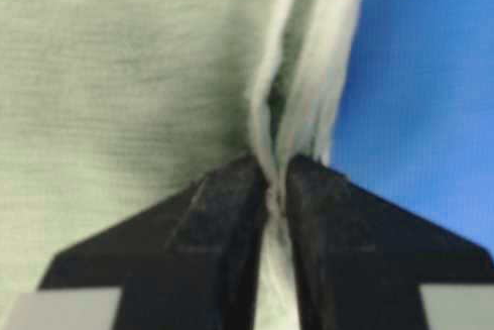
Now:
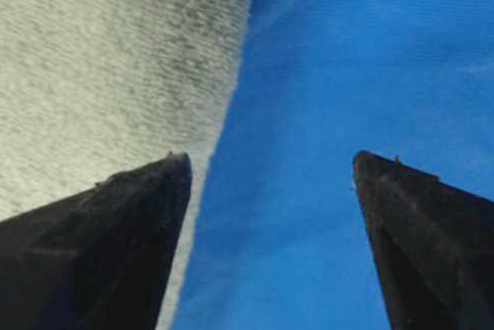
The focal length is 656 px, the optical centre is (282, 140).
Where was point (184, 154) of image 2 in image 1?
on the gripper
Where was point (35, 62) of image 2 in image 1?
out of view
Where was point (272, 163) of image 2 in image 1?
out of view
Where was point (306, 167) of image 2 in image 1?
out of view
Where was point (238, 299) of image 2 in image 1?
out of view
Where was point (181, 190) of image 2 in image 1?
on the gripper
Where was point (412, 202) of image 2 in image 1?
on the gripper
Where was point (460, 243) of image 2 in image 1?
on the gripper
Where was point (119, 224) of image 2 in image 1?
on the gripper
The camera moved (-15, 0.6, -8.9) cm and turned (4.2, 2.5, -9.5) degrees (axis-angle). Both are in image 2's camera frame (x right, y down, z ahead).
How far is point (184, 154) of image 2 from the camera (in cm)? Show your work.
Same point in image 1: it moves with the camera, so can't triangulate
Depth by eye ~ 14.5 cm
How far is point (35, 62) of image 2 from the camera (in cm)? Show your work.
Same point in image 1: out of view, so can't triangulate
Depth by eye ~ 21.0 cm
